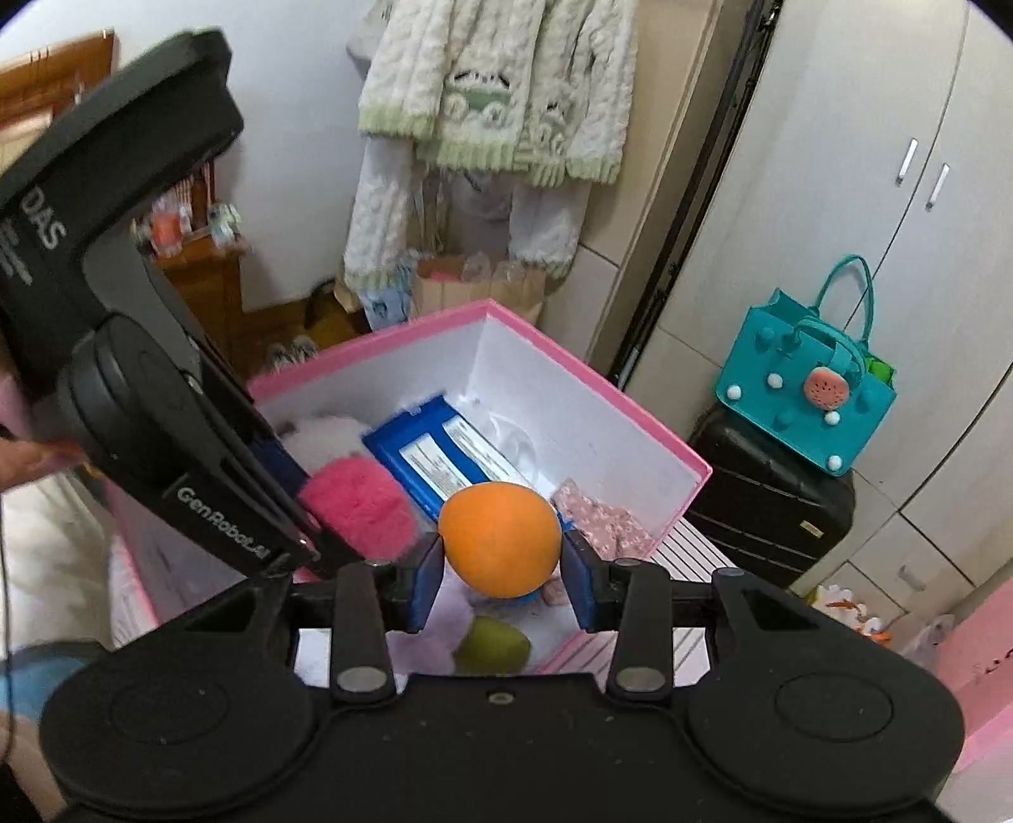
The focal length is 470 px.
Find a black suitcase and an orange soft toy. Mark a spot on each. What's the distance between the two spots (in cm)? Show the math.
Black suitcase: pixel (775, 513), depth ≈ 74.6 cm
Orange soft toy: pixel (501, 535), depth ≈ 13.8 cm
Gap across the image ≈ 51.2 cm
Depth gap = 74.6 - 13.8 = 60.8 cm
Straight-line distance = √(gap across the image² + depth gap²) = √(51.2² + 60.8²) = 79.5 cm
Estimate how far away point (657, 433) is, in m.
0.30
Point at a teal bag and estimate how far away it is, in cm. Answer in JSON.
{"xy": [810, 384], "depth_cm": 64.0}
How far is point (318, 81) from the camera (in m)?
0.97
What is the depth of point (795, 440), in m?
0.72
